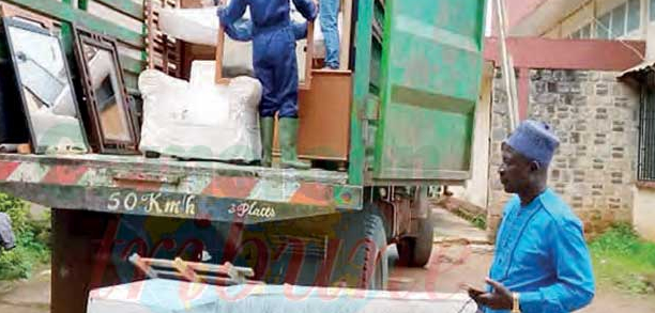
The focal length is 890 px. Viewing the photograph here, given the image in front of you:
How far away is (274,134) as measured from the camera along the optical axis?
4.66 meters

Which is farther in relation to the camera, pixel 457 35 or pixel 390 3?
pixel 457 35

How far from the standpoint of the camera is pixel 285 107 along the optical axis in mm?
4638

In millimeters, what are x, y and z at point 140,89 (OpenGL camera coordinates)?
(-969, 351, -4558)

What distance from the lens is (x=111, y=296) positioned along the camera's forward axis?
331 centimetres

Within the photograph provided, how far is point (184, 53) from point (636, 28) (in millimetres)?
9023

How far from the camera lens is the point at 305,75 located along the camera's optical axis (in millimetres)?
4779

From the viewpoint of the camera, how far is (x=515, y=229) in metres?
2.83

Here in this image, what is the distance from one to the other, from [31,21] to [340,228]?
6.81ft

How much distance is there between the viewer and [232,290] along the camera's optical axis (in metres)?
3.54

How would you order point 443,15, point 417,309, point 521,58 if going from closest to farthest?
point 417,309 < point 443,15 < point 521,58

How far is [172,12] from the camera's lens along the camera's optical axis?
19.6ft

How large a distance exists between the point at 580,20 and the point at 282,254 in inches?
557

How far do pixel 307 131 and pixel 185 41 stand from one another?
6.04ft

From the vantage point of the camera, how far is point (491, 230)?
12667 millimetres

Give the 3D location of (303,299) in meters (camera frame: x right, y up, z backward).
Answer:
(-0.10, -0.57, -3.54)

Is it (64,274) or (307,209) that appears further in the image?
(64,274)

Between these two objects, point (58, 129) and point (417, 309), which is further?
point (58, 129)

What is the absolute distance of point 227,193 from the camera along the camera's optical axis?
390cm

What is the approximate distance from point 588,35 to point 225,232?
13.4m

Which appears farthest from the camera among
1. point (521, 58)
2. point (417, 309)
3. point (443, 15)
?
point (521, 58)

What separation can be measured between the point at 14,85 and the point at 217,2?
243 cm

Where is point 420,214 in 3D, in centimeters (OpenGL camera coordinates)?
(74, -46, -720)
